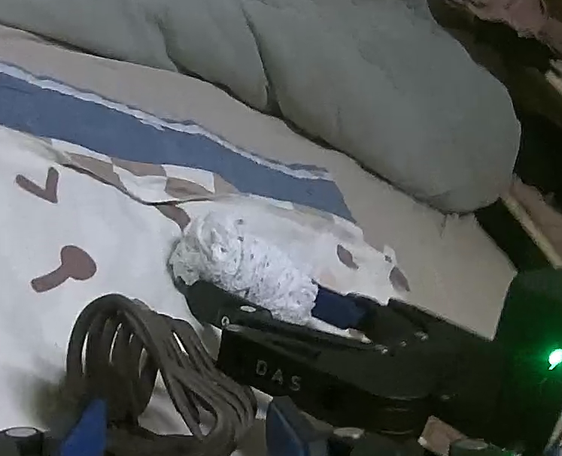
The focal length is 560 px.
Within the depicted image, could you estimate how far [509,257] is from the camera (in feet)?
3.652

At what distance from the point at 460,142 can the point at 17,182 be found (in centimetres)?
85.6

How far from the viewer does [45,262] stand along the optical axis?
220mm

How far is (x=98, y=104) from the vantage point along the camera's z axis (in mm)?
374

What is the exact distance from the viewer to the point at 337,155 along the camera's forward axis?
74.5 centimetres

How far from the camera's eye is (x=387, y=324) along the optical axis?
0.292m

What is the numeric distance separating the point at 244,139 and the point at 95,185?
0.268 meters

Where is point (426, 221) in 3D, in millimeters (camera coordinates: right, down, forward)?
(224, -13, 845)

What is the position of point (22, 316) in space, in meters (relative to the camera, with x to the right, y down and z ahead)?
(-0.096, 0.032, 0.193)

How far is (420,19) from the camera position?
3.561ft

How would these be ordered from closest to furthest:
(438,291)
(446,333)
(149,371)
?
(149,371) < (446,333) < (438,291)

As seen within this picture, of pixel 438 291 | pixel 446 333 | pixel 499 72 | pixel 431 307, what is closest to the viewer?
pixel 446 333

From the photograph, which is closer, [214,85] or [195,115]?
[195,115]

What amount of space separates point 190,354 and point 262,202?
0.699 ft

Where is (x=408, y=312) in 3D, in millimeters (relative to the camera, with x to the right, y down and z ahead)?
(70, 44, 297)

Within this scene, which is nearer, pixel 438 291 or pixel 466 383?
pixel 466 383

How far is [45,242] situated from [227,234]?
0.096 meters

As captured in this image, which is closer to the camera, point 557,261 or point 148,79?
point 148,79

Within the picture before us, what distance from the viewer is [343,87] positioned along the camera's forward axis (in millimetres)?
703

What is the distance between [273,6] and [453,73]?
53.6cm

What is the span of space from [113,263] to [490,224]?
103.6 cm

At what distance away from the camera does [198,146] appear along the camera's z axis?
1.393ft

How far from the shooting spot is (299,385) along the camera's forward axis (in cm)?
20.9
